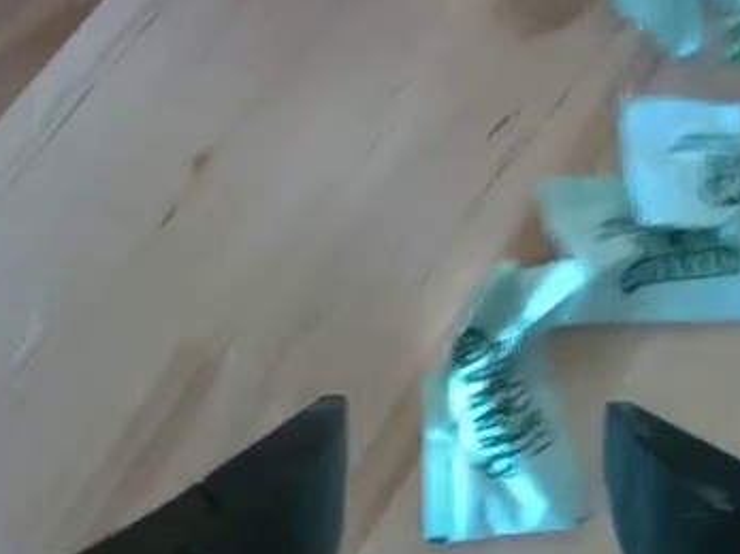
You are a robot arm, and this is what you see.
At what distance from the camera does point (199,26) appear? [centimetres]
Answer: 14 centimetres
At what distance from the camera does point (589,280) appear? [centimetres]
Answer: 14 centimetres
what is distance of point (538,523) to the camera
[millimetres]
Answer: 140 millimetres
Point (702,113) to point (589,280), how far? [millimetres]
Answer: 54 millimetres
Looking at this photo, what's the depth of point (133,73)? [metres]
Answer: 0.13 metres
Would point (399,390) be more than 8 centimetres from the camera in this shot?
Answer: yes
